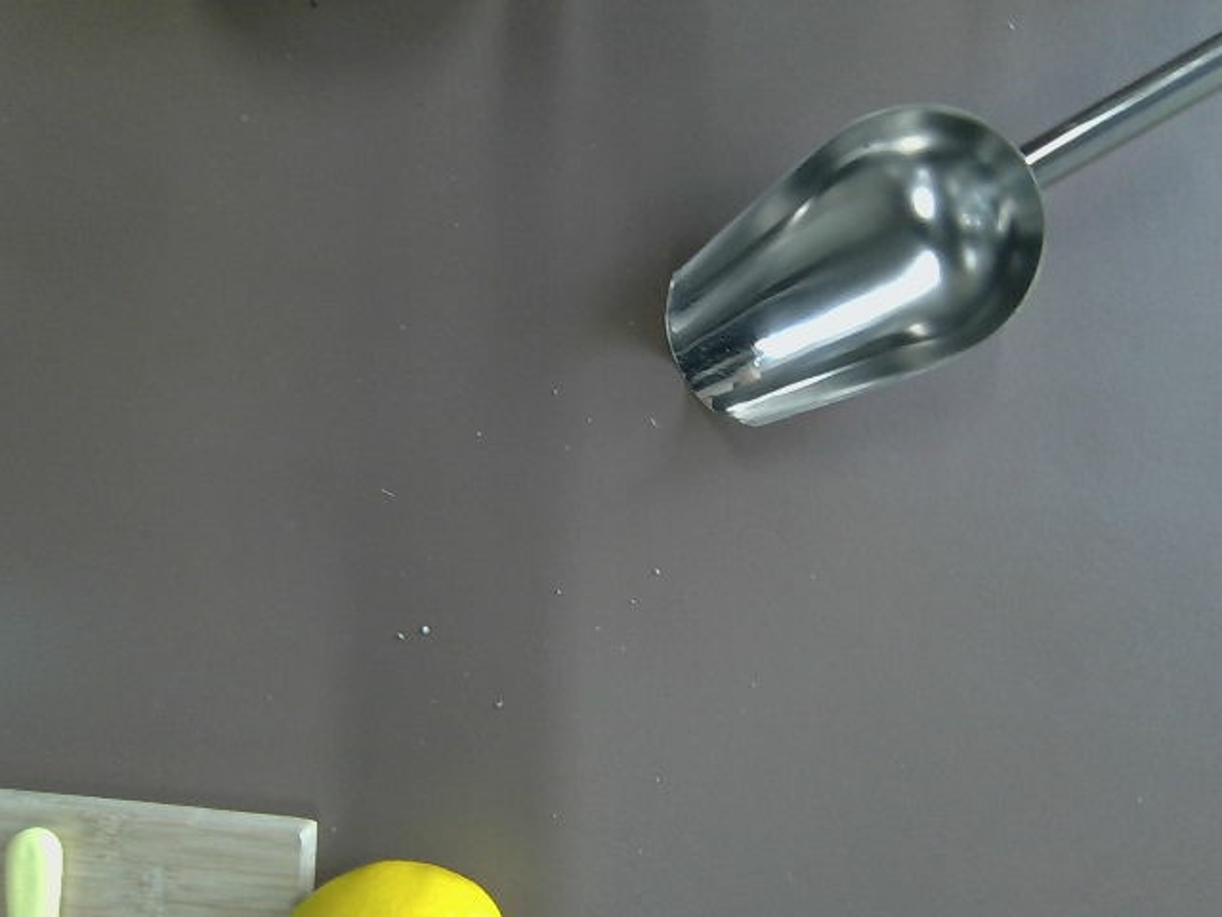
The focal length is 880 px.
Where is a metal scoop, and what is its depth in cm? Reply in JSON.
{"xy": [892, 249], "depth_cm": 34.9}
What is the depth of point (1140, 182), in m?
0.370
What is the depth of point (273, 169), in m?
0.387
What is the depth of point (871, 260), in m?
0.350
